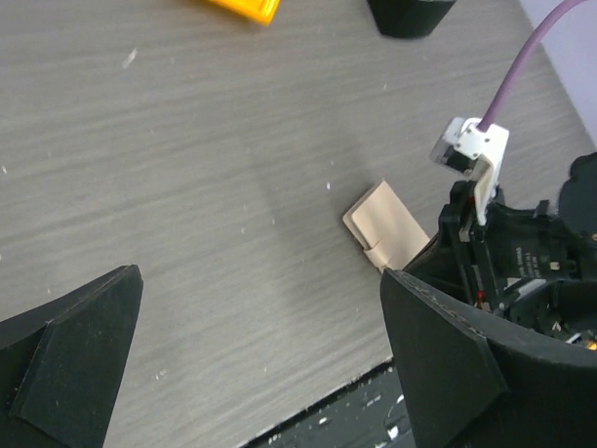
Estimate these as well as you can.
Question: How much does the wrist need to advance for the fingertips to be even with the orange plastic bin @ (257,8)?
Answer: Roughly 14.8 inches.

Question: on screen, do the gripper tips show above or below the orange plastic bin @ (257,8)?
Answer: Below.

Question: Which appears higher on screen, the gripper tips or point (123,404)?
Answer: The gripper tips.

